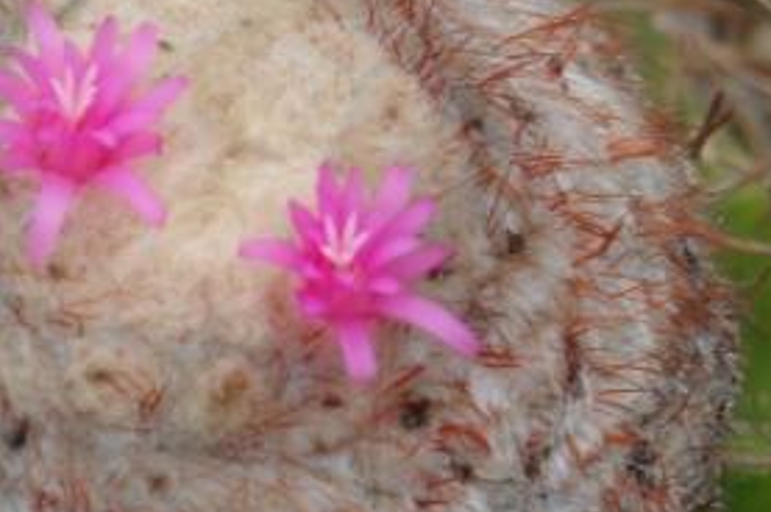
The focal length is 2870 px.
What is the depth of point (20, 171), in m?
0.221
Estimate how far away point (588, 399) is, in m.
0.233
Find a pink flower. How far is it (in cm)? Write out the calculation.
Position in the image: (73, 121)
Opposite edges: (29, 257), (118, 26)
Size in the image = √((118 - 29)² + (257 - 26)²) = 248 px
Actual size ≈ 1.9 cm
Distance from the camera = focal length × actual size / size in the image = 2870 × 1.9 / 248 = 22.0 cm
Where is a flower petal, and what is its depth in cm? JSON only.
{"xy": [432, 321], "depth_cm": 21.5}
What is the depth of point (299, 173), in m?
0.224
